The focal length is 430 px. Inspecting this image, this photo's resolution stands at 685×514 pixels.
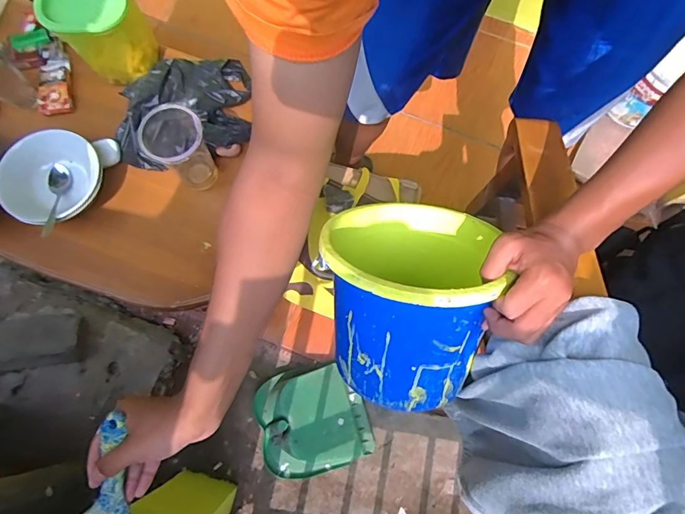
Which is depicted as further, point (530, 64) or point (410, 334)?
point (530, 64)

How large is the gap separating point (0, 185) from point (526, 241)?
2.410ft

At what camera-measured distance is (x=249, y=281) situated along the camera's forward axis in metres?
0.448

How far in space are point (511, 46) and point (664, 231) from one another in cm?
99.4

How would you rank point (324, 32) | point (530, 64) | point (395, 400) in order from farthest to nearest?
point (530, 64) > point (395, 400) > point (324, 32)

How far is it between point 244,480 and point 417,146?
3.316 feet

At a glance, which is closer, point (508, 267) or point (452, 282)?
point (508, 267)

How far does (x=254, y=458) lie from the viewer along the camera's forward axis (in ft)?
3.363

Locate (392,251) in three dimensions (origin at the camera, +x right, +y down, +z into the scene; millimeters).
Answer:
(65, -8, 564)

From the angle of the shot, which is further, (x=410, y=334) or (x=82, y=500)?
(x=82, y=500)

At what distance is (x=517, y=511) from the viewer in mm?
427

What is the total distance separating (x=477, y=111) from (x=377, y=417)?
936 mm

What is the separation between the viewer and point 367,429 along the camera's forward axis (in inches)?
41.21

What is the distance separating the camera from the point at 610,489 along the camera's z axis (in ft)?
1.151

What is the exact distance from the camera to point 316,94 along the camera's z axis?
0.348 m

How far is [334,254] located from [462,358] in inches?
7.27

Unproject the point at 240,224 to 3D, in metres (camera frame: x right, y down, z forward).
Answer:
(-0.103, -0.033, 0.434)

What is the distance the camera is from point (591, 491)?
360mm

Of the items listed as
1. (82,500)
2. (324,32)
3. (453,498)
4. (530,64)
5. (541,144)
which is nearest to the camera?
(324,32)

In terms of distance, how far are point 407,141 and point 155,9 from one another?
0.902m

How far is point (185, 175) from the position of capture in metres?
0.712

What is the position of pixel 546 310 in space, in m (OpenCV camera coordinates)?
(0.188, 0.049, 0.394)

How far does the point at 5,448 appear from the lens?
0.829m
